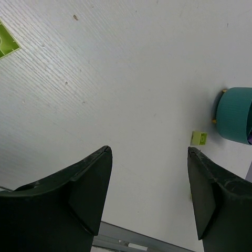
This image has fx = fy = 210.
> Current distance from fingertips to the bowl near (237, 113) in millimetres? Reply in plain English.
The distance from the fingertips to the bowl near (237, 113) is 396 millimetres.
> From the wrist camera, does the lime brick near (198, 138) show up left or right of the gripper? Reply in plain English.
For alignment with the lime brick near (198, 138), the direction of travel is right.
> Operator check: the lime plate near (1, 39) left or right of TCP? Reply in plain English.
With the gripper as reference, the lime plate near (1, 39) sits to the left.
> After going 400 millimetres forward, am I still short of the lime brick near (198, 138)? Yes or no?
no
